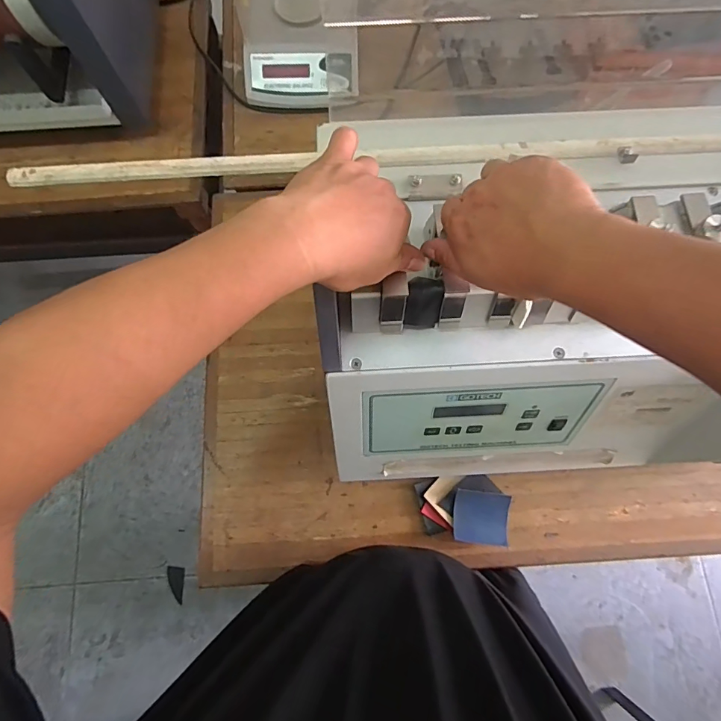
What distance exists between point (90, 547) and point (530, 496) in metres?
1.241

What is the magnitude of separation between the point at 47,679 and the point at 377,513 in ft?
3.988

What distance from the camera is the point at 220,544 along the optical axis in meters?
0.559

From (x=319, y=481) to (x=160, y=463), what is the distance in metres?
0.922

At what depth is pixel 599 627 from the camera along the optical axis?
3.996 feet

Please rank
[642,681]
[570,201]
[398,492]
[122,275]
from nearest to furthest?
[122,275] → [570,201] → [398,492] → [642,681]

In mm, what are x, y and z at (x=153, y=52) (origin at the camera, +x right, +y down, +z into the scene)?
(-350, -521, 732)

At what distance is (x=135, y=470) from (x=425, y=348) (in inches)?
48.62

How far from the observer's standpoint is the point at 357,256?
0.257 metres

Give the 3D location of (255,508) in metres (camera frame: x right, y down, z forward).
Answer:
(-0.140, 0.198, 0.579)

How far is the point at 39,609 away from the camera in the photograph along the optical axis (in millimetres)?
1196

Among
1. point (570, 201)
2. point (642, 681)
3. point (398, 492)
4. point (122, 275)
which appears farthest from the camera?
point (642, 681)

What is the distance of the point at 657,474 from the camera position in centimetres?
58.5

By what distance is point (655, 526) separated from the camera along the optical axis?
57.2 cm

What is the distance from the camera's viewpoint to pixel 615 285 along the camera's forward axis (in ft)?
0.689

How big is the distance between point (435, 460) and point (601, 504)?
260 mm

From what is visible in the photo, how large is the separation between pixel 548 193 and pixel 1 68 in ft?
2.718

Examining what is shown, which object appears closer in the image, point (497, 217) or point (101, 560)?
point (497, 217)

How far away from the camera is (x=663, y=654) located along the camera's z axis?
1194 millimetres

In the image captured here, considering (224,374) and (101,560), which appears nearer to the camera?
(224,374)

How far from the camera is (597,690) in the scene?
1.181 metres

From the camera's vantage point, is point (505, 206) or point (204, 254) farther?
point (505, 206)

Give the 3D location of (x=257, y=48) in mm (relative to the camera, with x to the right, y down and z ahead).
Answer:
(-169, -514, 712)
